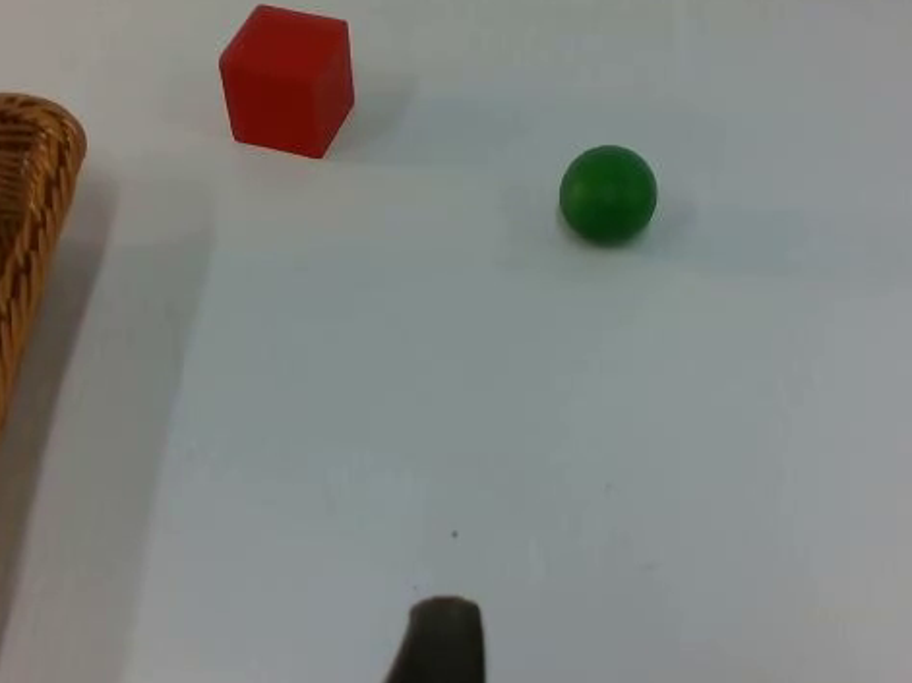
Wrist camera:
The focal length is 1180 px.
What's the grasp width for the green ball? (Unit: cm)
4.2 centimeters
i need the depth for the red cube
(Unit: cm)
54.9 centimeters
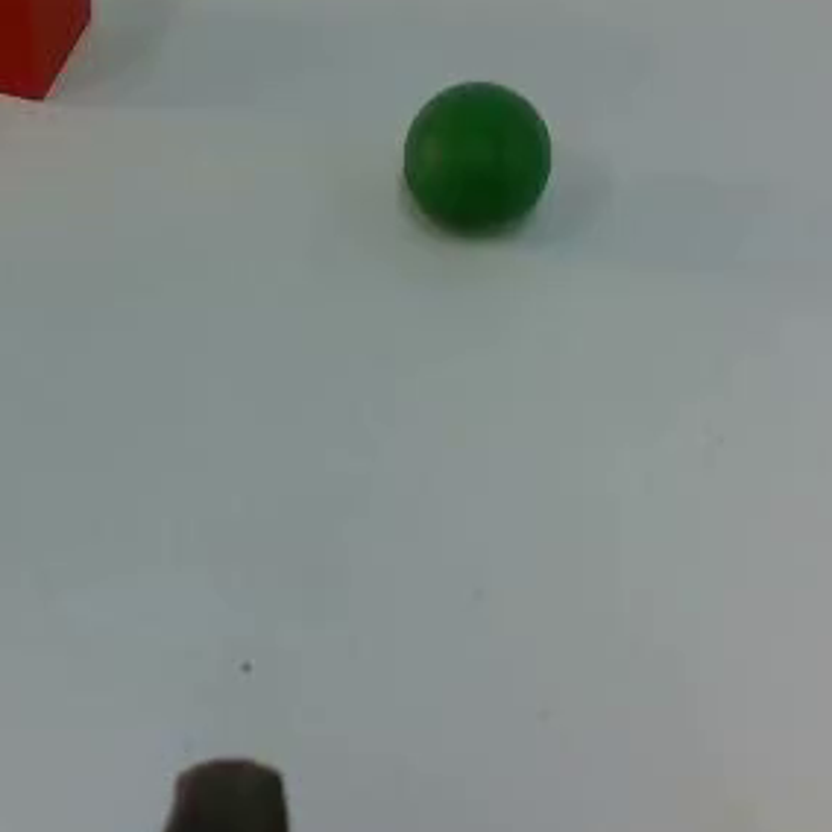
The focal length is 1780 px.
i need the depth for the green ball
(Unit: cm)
51.5 centimeters
